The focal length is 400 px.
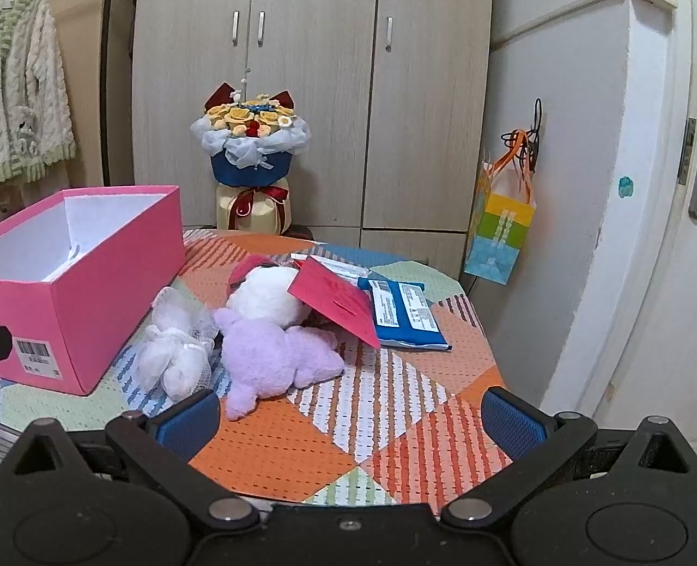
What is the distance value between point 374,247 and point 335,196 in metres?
0.203

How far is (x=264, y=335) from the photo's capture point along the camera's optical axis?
0.335 metres

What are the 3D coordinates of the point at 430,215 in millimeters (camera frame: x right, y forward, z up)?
(253, 1237, 211)

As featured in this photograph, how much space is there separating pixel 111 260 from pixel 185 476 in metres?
0.339

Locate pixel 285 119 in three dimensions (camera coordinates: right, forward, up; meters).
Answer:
(-0.143, 0.869, 0.374)

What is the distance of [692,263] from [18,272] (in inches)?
42.14

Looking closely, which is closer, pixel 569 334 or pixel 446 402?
pixel 446 402

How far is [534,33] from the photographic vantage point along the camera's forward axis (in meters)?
0.803

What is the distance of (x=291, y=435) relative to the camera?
28.5 centimetres

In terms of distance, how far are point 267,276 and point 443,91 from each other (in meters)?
0.958

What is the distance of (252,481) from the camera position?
242 millimetres

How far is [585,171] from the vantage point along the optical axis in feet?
2.075

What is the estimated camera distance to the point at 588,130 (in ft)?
2.012

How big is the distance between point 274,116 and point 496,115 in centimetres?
66.3

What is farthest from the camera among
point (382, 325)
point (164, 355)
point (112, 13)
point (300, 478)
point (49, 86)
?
point (112, 13)

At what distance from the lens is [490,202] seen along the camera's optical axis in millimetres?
788

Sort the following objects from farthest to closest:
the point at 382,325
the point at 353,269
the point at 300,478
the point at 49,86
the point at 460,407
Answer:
the point at 49,86, the point at 353,269, the point at 382,325, the point at 460,407, the point at 300,478

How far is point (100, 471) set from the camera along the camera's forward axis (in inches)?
2.94

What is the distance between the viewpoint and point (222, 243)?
0.630 meters

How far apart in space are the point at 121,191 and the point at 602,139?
0.759 metres

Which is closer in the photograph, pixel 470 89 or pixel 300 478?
pixel 300 478

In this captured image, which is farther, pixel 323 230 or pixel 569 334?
pixel 323 230

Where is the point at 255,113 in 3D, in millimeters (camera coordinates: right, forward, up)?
(-213, 864, 393)
